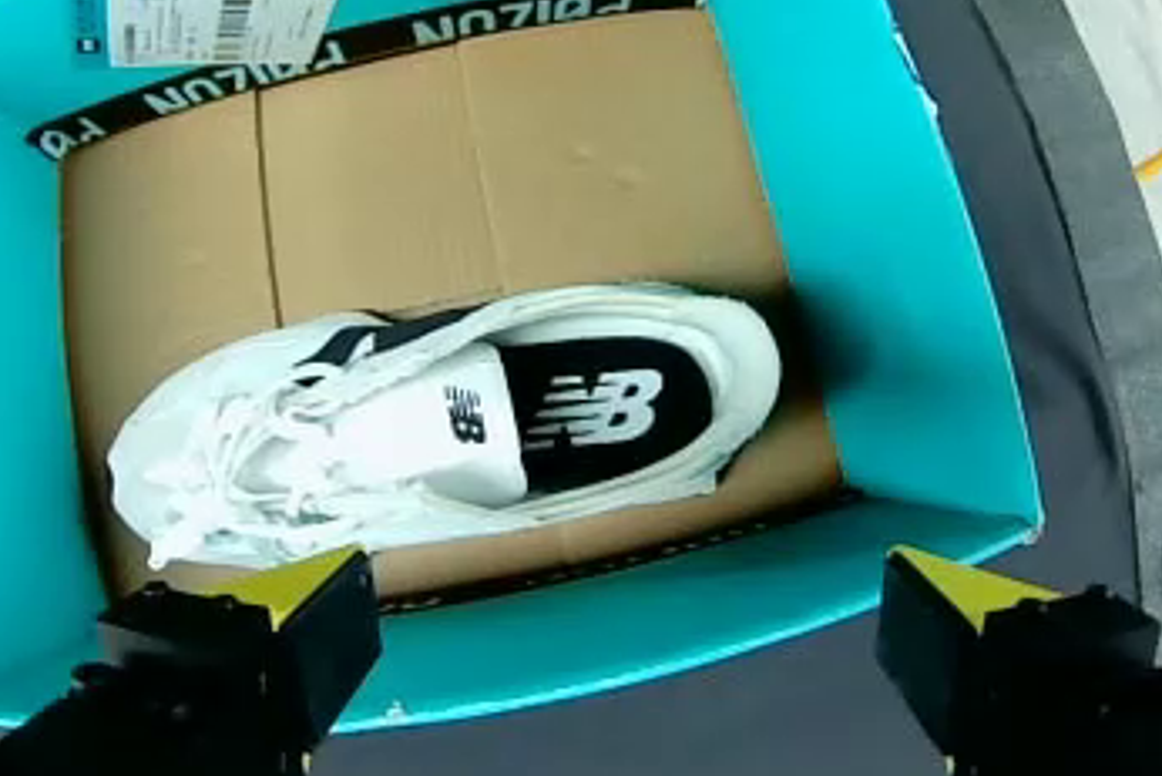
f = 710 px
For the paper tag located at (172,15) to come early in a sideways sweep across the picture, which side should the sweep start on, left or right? left
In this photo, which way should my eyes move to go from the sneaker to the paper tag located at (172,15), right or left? left
